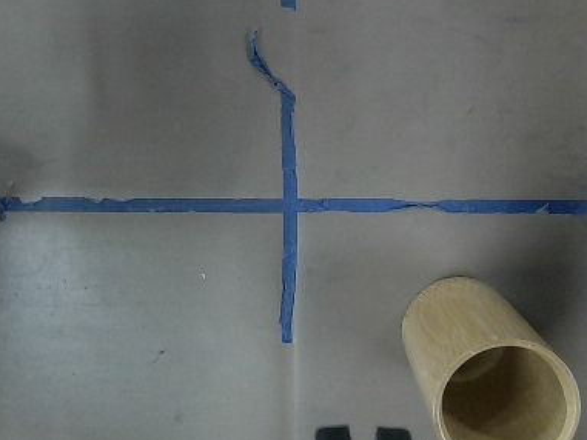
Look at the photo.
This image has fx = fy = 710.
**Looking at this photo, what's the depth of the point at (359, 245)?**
50.2 centimeters.

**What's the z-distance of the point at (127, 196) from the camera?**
50.2 centimeters.

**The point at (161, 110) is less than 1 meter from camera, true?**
Yes.

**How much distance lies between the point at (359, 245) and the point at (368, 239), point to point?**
0.8 centimeters.

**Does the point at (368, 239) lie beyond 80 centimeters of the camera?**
No.

